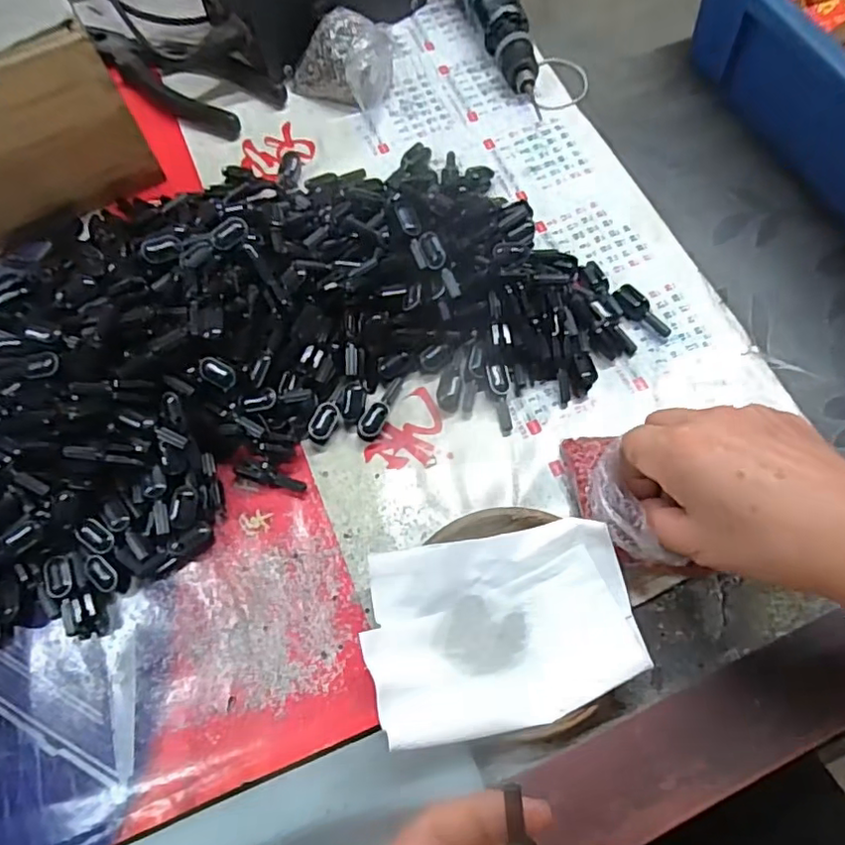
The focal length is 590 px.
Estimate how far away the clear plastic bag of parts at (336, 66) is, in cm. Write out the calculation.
Opposite edges: (299, 61), (390, 91)
Actual size ≈ 6.9 cm
Size in the image = √((390 − 299)² + (91 − 61)²) = 96 px
Distance = focal length × actual size ÷ size in the image = 590 × 6.9 ÷ 96 = 42.4 cm
